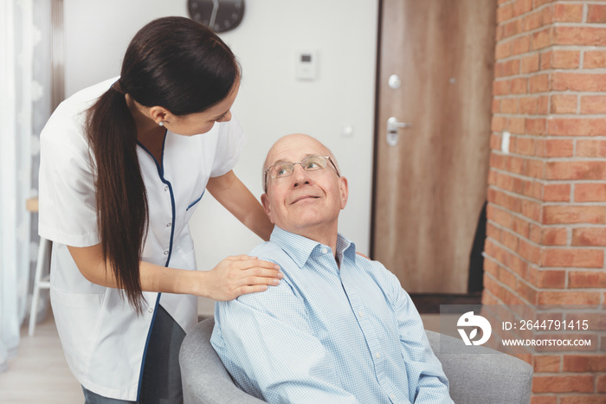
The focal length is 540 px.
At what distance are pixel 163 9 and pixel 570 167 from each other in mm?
2712

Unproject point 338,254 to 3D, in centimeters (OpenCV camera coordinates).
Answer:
(10, 14, 144)

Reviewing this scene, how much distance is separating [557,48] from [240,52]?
2.19 m

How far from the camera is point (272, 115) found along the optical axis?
142 inches

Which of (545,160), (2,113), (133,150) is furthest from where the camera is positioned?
(2,113)

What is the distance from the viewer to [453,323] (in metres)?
2.90

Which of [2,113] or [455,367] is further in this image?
[2,113]

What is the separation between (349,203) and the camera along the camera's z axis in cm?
368

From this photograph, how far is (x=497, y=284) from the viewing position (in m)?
2.29

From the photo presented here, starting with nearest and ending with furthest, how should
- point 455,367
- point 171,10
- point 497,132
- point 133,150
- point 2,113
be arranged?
point 133,150 → point 455,367 → point 497,132 → point 2,113 → point 171,10

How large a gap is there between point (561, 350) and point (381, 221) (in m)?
1.83

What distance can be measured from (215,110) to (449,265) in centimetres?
300

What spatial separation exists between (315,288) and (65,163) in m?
0.61

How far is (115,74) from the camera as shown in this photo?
3488 millimetres

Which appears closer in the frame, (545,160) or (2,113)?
(545,160)

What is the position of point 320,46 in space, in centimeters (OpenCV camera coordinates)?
(12, -103, 356)

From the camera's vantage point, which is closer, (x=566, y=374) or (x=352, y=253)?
(x=352, y=253)

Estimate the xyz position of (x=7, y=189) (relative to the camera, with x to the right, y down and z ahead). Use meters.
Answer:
(-1.57, -0.06, 2.86)

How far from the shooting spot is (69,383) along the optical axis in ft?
8.16

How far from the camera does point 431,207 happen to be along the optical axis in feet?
12.1

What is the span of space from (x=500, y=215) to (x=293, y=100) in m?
1.77

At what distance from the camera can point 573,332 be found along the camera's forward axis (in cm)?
199

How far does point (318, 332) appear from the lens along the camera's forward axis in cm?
120
